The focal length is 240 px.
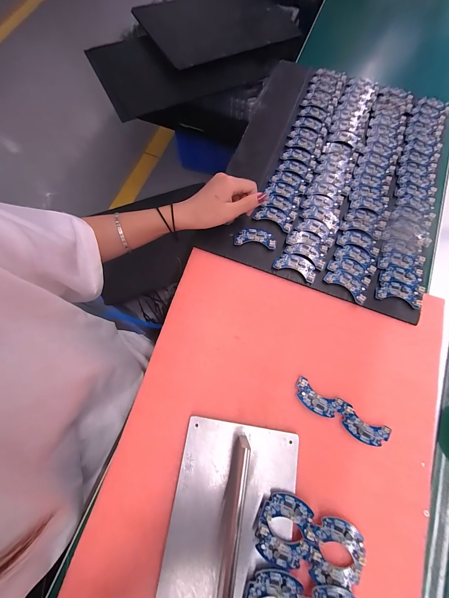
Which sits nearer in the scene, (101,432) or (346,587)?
(346,587)

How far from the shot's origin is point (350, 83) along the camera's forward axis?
1.644ft

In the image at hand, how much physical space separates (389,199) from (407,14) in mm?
654

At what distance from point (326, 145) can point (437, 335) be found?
375mm

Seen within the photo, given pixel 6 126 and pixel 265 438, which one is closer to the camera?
pixel 265 438

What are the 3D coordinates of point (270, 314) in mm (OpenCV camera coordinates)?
(69, 23, 366)

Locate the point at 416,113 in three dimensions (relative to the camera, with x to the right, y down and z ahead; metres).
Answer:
(0.379, -0.366, 0.480)

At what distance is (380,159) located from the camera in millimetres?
445

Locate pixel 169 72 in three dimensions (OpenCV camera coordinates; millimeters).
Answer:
(-170, -701, 752)

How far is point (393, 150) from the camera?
451 mm

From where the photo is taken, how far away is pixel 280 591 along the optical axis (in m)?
0.258

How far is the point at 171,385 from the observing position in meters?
0.333

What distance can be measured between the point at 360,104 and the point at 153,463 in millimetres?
717

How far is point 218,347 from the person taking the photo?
35.4 cm

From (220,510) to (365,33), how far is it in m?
1.185

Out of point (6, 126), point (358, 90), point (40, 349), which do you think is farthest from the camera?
point (6, 126)

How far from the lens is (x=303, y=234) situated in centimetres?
39.2

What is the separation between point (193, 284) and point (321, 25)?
972 millimetres

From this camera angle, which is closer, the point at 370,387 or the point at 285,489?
the point at 285,489

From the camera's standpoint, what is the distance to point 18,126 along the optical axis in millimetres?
1536

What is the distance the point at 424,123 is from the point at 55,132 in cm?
197.0

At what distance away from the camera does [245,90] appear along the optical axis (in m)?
0.784

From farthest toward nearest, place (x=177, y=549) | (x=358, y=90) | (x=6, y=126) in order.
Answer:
(x=6, y=126) > (x=358, y=90) > (x=177, y=549)
